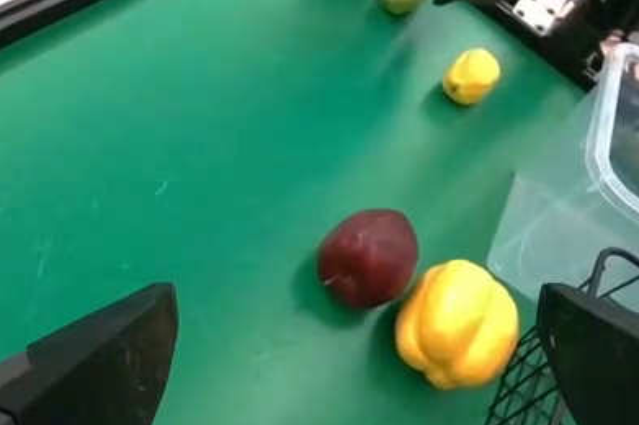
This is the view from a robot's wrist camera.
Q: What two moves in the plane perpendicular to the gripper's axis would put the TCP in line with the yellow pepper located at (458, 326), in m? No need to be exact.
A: 0.08 right / 0.12 down
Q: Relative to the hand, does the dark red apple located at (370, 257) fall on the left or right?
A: right
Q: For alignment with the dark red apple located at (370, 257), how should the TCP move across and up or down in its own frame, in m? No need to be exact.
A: 0.02 right / 0.09 down
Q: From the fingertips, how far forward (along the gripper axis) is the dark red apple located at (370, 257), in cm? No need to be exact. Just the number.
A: 22
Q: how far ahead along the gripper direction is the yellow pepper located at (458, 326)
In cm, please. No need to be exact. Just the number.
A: 20
